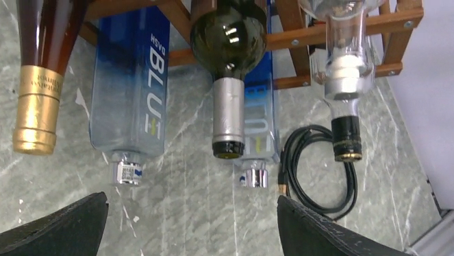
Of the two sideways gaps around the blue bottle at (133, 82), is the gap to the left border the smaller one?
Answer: yes
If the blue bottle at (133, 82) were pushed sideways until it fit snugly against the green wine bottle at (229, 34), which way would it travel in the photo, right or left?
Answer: right
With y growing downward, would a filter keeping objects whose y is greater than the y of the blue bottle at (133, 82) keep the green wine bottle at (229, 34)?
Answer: no
